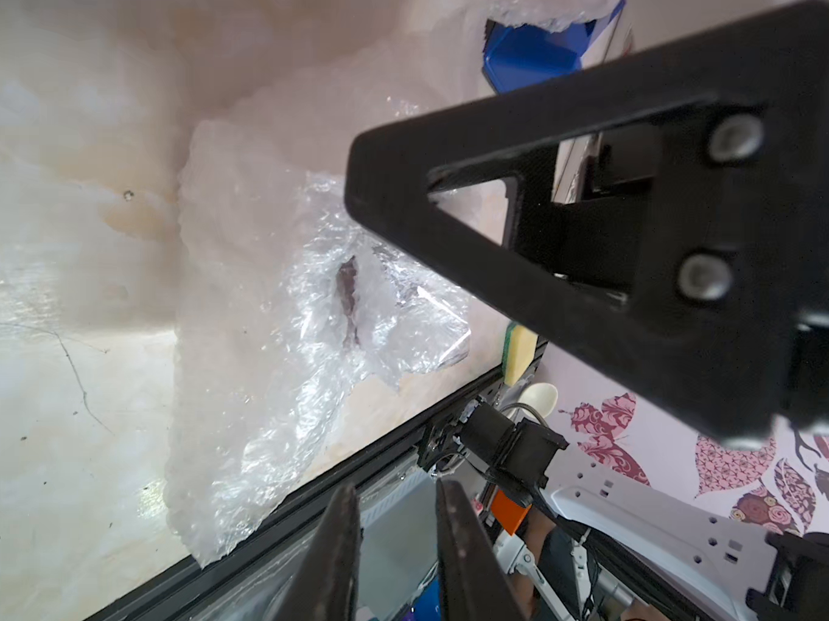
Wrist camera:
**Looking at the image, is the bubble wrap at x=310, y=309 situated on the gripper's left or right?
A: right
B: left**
B

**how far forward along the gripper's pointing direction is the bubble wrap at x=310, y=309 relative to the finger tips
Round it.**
2 inches.

